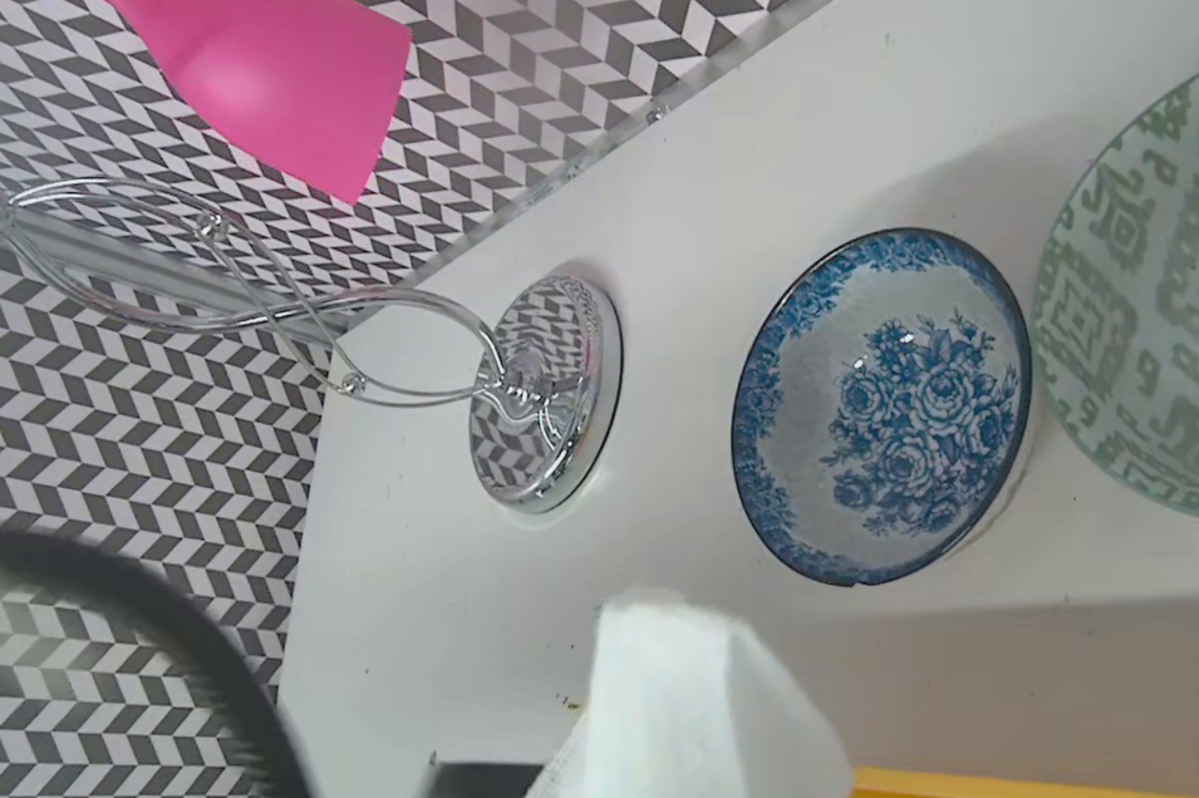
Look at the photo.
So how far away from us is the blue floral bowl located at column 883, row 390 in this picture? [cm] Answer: Roughly 33.0 cm
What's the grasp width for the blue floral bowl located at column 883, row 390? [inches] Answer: Roughly 4.0 in
